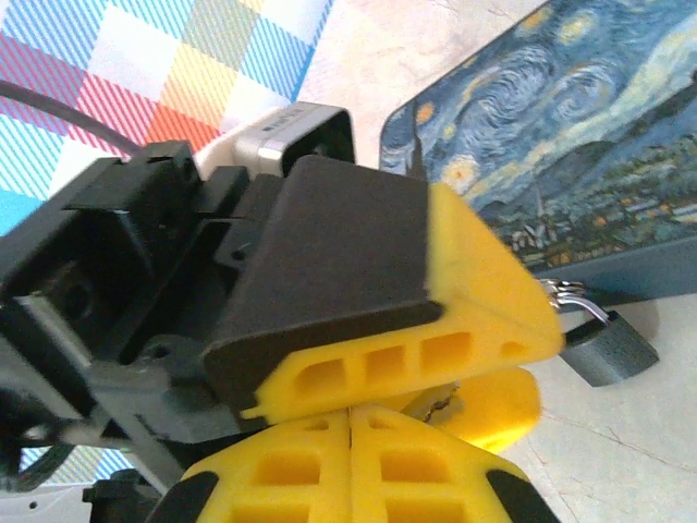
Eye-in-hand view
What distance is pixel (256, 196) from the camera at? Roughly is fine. 10 centimeters
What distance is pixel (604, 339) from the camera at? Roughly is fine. 18 centimeters
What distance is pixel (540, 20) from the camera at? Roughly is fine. 19 centimeters
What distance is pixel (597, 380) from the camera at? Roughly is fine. 20 centimeters
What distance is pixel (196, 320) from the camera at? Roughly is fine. 9 centimeters
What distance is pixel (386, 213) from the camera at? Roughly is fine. 8 centimeters
